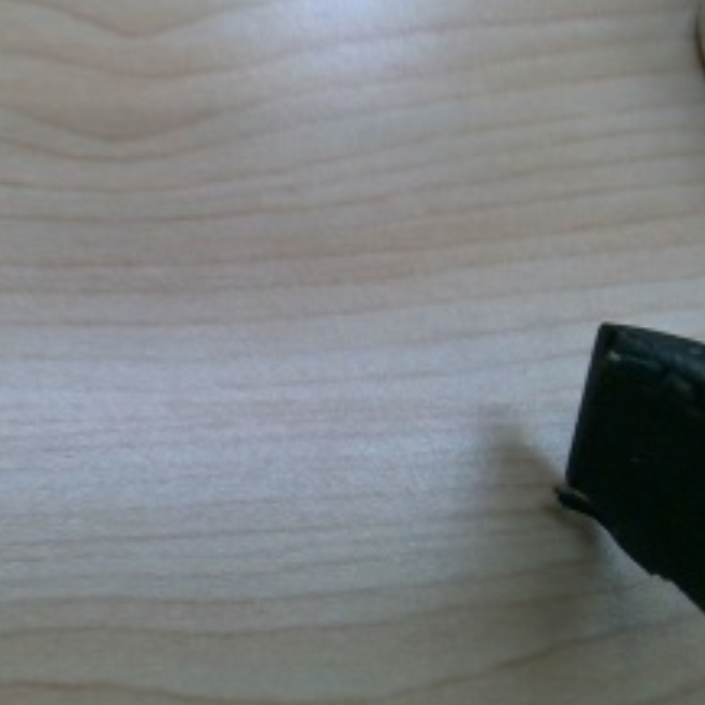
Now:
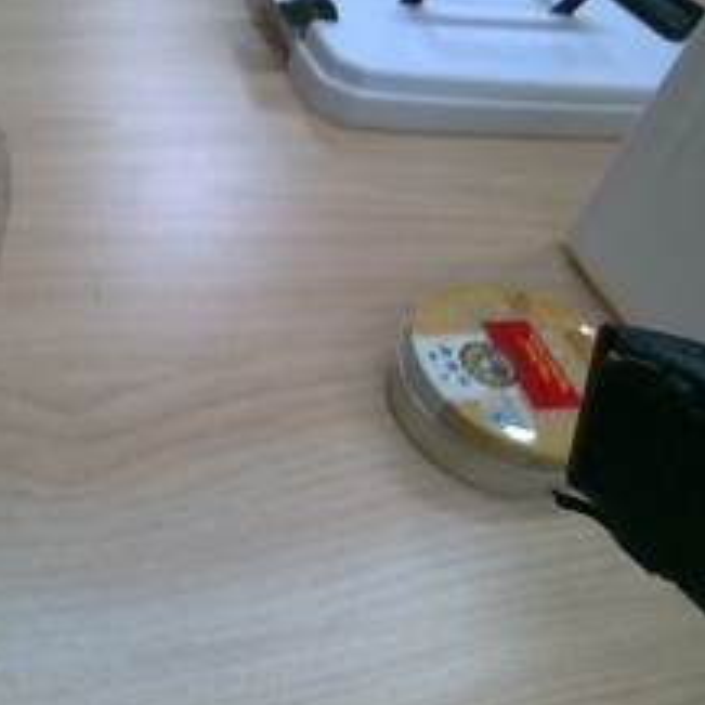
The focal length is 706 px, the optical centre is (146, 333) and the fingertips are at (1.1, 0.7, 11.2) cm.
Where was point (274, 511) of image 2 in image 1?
[462, 208]
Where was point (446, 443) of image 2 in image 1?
out of view
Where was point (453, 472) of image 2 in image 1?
out of view
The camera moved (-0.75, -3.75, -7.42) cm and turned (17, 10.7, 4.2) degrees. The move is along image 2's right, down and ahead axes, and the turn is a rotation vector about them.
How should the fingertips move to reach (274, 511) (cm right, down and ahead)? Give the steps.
Match in image 1: (462, 208)
Lens distortion: small
With the camera's turn undone = (462, 208) rotated by (-17, -10.7, -4.2) degrees = (309, 404)
Shift in y = 404 - 511 = -107 px
Pixels from centre = 404 - 333 = 71 px
Depth = (focal length * move down - pixels from centre * move ahead) / shift = (706 * (-3.75) - 71 * (-7.42)) / (-107) = (-2647.5 - (-526.82)) / (-107) = -2120.68 / (-107) = 19.8 cm
Right of the camera = (x - centre x) * depth / focal length = (274 - 146) * 19.8 / 706 = 3.6 cm
Down from the camera = (y - centre y) * depth / focal length = (511 - 333) * 19.8 / 706 = 5.0 cm
Offset = (right, down, depth) - fingertips = (3.6, 5.0, 19.8) - (1.1, 0.7, 11.2) = (2.5, 4.3, 8.6) cm
Between the fingers? no
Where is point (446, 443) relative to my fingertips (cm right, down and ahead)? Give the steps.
Match in image 1: out of view, so can't triangulate
Depth by eye ~ 20.5 cm
Right of the camera = (x - centre x) * depth / focal length = (446 - 146) * 20.5 / 706 = 8.7 cm
Down from the camera = (y - centre y) * depth / focal length = (443 - 333) * 20.5 / 706 = 3.2 cm
Offset = (right, down, depth) - fingertips = (8.7, 3.2, 20.5) - (1.1, 0.7, 11.2) = (7.6, 2.5, 9.3) cm
Between the fingers? no
